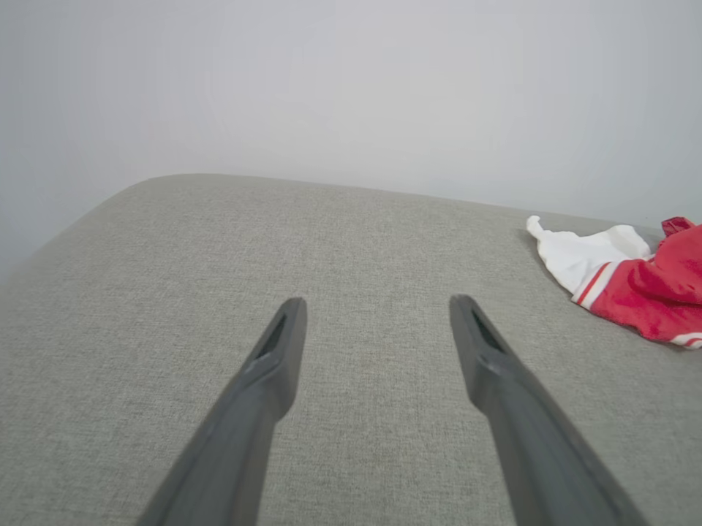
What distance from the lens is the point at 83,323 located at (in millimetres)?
262

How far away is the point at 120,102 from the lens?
61.0cm

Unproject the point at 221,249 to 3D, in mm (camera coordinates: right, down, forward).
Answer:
(-116, -13, 334)

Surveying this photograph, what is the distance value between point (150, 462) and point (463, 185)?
60.2 cm

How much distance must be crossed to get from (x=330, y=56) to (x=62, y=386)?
52.2 cm

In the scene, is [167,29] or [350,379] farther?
[167,29]

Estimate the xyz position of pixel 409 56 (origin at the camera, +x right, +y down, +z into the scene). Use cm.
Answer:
(8.9, -31.6, 52.9)

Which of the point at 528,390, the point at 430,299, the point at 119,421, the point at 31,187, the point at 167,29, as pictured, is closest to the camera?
the point at 528,390

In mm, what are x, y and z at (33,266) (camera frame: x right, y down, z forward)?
(-277, 3, 327)

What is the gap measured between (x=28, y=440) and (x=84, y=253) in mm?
190

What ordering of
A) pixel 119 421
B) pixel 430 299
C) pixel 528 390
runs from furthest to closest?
pixel 430 299, pixel 119 421, pixel 528 390

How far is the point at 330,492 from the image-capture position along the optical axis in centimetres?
18.2

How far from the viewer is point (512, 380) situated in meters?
0.071

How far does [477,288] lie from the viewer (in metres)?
0.299

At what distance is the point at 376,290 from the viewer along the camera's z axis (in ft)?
0.962

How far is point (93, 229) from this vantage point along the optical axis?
1.224 ft

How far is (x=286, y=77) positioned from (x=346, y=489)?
56.8cm

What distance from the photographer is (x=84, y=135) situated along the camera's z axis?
2.122 ft

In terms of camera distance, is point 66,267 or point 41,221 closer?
point 66,267

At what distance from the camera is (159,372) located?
0.753 ft

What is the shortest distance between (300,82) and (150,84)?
24.6 centimetres

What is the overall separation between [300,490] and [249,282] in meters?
0.161
